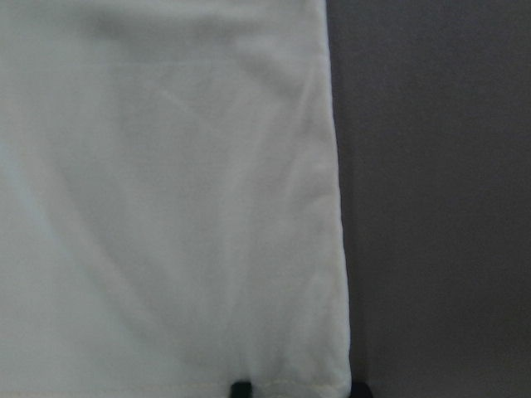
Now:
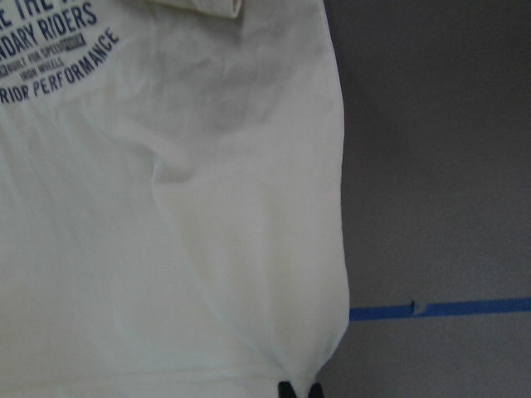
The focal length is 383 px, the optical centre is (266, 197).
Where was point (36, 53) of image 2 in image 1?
out of view
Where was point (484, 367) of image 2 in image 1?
out of view
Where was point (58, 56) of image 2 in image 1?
out of view
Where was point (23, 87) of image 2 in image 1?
out of view
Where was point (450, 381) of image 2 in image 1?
out of view
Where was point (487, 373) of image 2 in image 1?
out of view
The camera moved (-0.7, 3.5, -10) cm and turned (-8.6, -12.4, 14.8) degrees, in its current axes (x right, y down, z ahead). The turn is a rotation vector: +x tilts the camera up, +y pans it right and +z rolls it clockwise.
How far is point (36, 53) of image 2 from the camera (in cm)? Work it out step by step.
Same point in image 1: out of view, so can't triangulate
Depth by eye ≈ 26.6 cm
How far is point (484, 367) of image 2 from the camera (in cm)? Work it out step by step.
Same point in image 1: out of view, so can't triangulate
Depth by eye ≈ 26.8 cm
